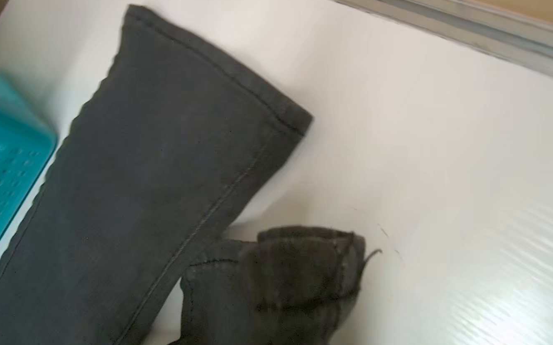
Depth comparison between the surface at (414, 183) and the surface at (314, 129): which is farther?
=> surface at (314, 129)
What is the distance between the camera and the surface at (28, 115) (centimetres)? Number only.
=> 27.3
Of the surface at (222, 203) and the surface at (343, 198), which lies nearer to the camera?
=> surface at (343, 198)
